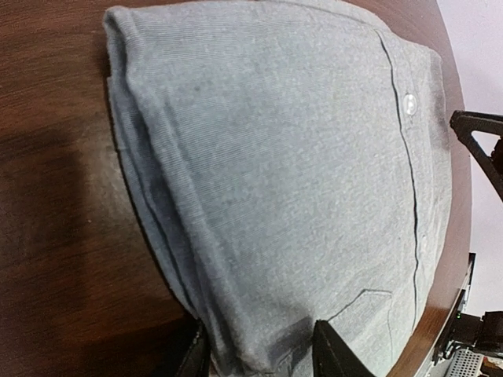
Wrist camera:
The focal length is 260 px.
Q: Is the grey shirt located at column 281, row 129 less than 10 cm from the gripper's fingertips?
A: Yes.
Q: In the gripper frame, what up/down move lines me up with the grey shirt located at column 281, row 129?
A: 7.2 cm up.
